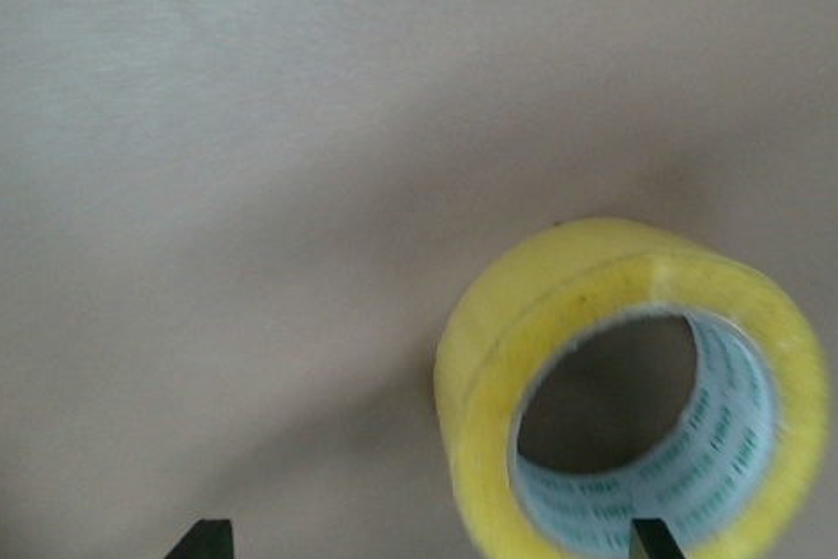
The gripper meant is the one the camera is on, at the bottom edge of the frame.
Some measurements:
**In gripper coordinates, how is the tape at pixel (515, 375) offset from the fingertips? A rough figure will do. Don't use digits.**
Right: two centimetres, up: four centimetres and forward: one centimetre.

